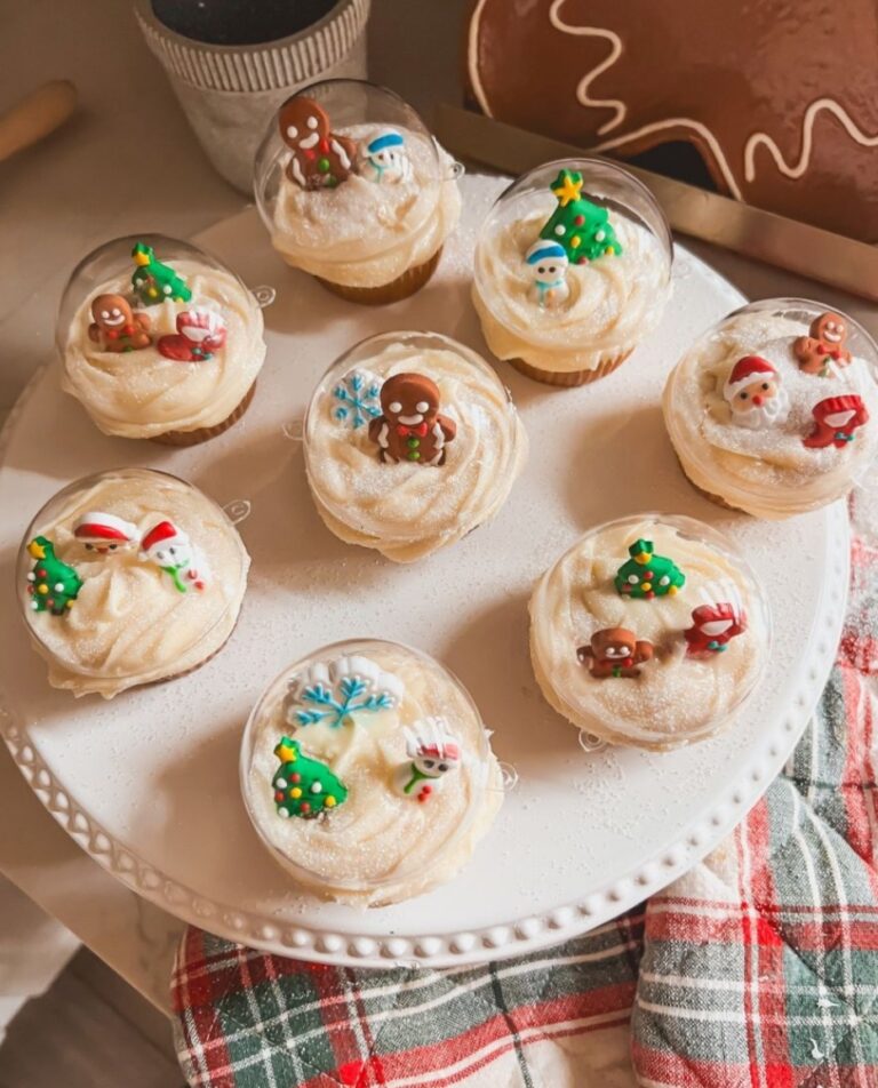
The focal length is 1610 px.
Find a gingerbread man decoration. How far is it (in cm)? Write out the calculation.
Pixel: (412, 422)
Endpoints: (402, 374), (420, 464)
Span in the image = sqrt((420 - 402)**2 + (464 - 374)**2) = 92 px
True span ~ 2.8 cm
Depth = focal length * true span / span in the image = 1610 * 2.8 / 92 = 49.0 cm
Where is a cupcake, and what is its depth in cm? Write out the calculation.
Pixel: (369, 772)
Endpoints: (310, 655), (429, 888)
Span in the image = sqrt((429 - 310)**2 + (888 - 655)**2) = 262 px
True span ~ 7.8 cm
Depth = focal length * true span / span in the image = 1610 * 7.8 / 262 = 47.9 cm
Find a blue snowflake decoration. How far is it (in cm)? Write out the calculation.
Pixel: (342, 692)
Endpoints: (288, 709), (398, 679)
Span in the image = sqrt((398 - 288)**2 + (709 - 679)**2) = 114 px
True span ~ 3.4 cm
Depth = focal length * true span / span in the image = 1610 * 3.4 / 114 = 48.0 cm
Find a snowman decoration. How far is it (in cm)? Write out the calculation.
Pixel: (426, 760)
Endpoints: (412, 798), (443, 720)
Span in the image = sqrt((443 - 412)**2 + (798 - 720)**2) = 84 px
True span ~ 2.4 cm
Depth = focal length * true span / span in the image = 1610 * 2.4 / 84 = 46.0 cm
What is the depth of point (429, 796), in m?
0.473
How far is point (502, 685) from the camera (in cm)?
50.9
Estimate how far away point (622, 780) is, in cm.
49.4
